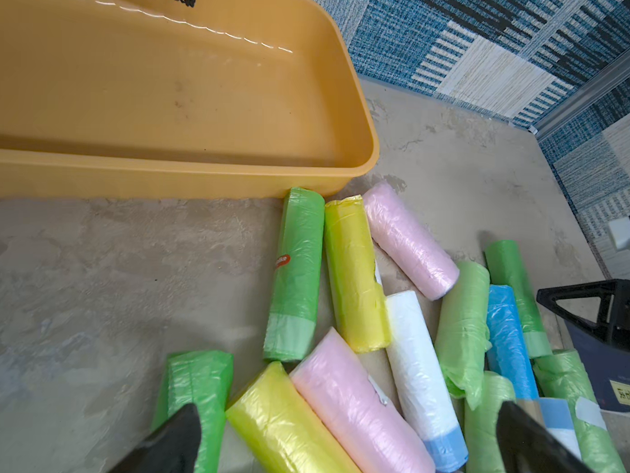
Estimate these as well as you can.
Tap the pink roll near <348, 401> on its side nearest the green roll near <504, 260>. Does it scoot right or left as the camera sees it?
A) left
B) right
A)
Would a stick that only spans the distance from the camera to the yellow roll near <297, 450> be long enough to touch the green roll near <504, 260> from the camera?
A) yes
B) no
B)
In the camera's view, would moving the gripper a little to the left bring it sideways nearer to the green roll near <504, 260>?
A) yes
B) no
B)
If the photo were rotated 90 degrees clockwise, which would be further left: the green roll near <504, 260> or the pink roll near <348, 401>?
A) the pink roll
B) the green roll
A)
